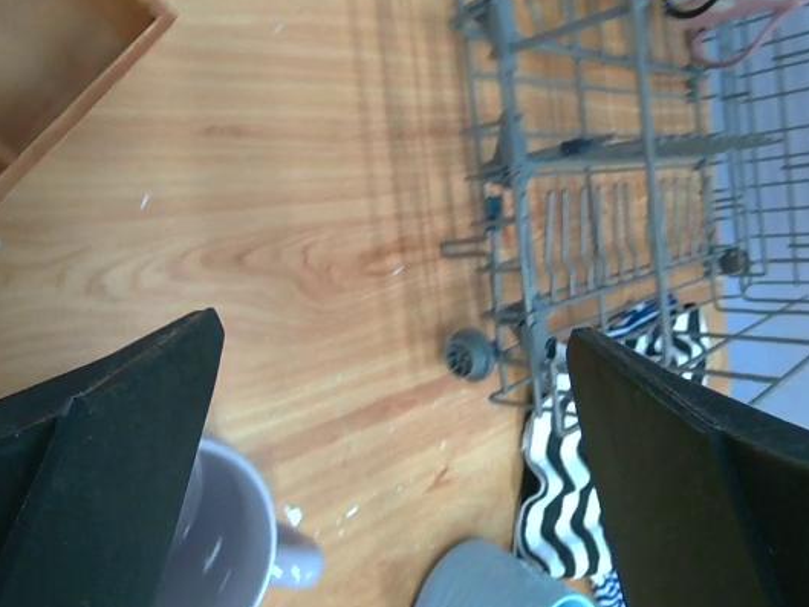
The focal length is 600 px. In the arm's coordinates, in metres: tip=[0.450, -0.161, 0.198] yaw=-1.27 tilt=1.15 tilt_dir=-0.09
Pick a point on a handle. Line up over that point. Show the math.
Handle: pixel (298, 563)
Going straight down, the gripper lands at: (149, 325)
Offset right in the image ≈ 0.046 m
Offset up in the image ≈ -0.098 m
Image right, in the arm's axes = (cos(yaw), sin(yaw)) = (cos(-1.27), sin(-1.27)) = (0.296, -0.955)
Image up, in the arm's axes = (-sin(yaw), cos(yaw)) = (0.955, 0.296)
Move = offset right * image right + offset up * image up = 0.046 * (0.296, -0.955) + (-0.098) * (0.955, 0.296) = (-0.080, -0.073) m
Target = tip + move = (0.450, -0.161) + (-0.080, -0.073) = (0.370, -0.234) m
Distance to move = sqrt((-0.080)^2 + (-0.073)^2) = 0.108 m
Lined up before moving (within 0.02 m)? 0.108 >= 0.02, so no
